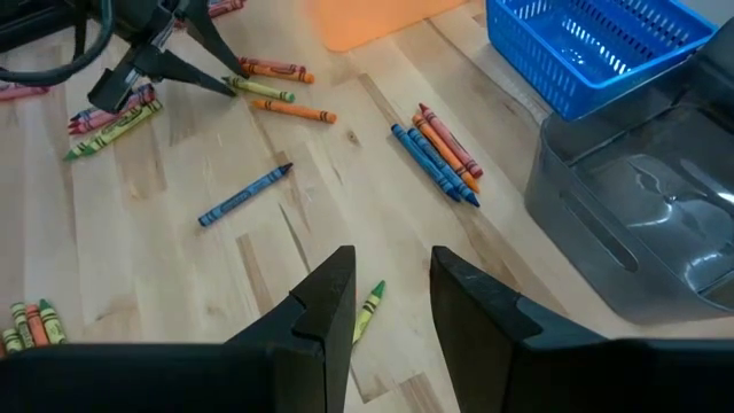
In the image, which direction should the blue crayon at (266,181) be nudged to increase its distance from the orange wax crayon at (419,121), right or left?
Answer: left
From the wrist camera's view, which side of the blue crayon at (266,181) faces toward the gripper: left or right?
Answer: right
